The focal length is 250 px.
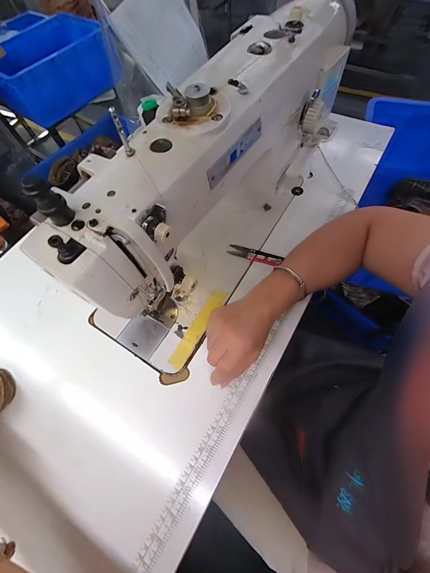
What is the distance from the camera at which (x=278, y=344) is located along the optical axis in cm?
37.2

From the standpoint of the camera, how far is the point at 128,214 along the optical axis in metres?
0.206

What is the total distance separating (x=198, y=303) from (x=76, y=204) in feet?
0.773

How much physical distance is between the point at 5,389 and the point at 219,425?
312mm

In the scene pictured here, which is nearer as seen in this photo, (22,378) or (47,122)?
(22,378)

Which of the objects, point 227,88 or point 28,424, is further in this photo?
point 28,424

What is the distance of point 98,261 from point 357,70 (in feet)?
7.406

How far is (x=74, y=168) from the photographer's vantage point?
1.065m

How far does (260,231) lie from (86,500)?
19.36 inches

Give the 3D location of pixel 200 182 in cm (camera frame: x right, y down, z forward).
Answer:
(-1.5, -10.8, 25.7)

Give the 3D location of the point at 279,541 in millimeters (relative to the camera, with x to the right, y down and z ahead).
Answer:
(97, 385, 373)

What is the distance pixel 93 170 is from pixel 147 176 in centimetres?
6.2

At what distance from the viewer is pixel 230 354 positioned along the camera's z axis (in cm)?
30.3

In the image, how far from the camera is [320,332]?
0.811 metres

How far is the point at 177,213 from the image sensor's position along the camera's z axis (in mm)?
242

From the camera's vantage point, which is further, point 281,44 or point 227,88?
point 281,44

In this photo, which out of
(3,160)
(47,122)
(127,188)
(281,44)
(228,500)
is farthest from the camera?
(3,160)

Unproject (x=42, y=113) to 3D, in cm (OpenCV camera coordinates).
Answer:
(-72.6, -73.1, 103.9)

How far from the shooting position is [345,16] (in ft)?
1.322

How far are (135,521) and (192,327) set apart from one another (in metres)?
0.241

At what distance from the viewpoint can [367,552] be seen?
0.197m

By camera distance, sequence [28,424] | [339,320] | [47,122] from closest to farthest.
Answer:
[28,424]
[339,320]
[47,122]

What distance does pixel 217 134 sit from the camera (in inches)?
9.72
